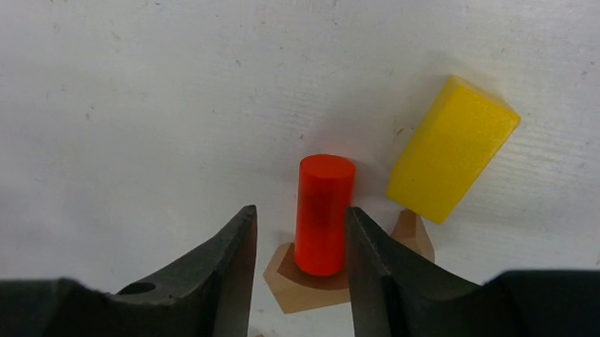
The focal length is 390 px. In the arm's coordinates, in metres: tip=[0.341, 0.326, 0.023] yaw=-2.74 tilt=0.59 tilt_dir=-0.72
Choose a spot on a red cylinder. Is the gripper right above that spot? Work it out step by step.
Red cylinder: at (326, 175)
Spot straight below the gripper: (312, 194)
Error right in the picture ≈ 0.004 m
Error up in the picture ≈ 0.008 m
Picture right, in the arm's axes = (cos(yaw), sin(yaw)) = (cos(-2.74), sin(-2.74)) = (-0.920, -0.391)
Picture up, in the arm's axes = (-sin(yaw), cos(yaw)) = (0.391, -0.920)
Move = error right × picture right + error up × picture up = 0.004 × (-0.920, -0.391) + 0.008 × (0.391, -0.920) = (-0.001, -0.009) m
New position = tip + move = (0.341, 0.326) + (-0.001, -0.009) = (0.340, 0.317) m
Distance to move = √((-0.001)² + (-0.009)²) = 0.009 m
Lined up (within 0.02 m)? 0.009 < 0.02, so yes
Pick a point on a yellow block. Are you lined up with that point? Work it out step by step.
Yellow block: at (469, 123)
Spot straight below the gripper: (312, 194)
Error right in the picture ≈ 0.056 m
Error up in the picture ≈ 0.035 m
Picture right, in the arm's axes = (cos(yaw), sin(yaw)) = (cos(-2.74), sin(-2.74)) = (-0.920, -0.391)
Picture up, in the arm's axes = (-sin(yaw), cos(yaw)) = (0.391, -0.920)
Move = error right × picture right + error up × picture up = 0.056 × (-0.920, -0.391) + 0.035 × (0.391, -0.920) = (-0.038, -0.054) m
New position = tip + move = (0.341, 0.326) + (-0.038, -0.054) = (0.303, 0.272) m
Distance to move = √((-0.038)² + (-0.054)²) = 0.066 m
Lined up (within 0.02 m)? 0.066 ≥ 0.02, so no
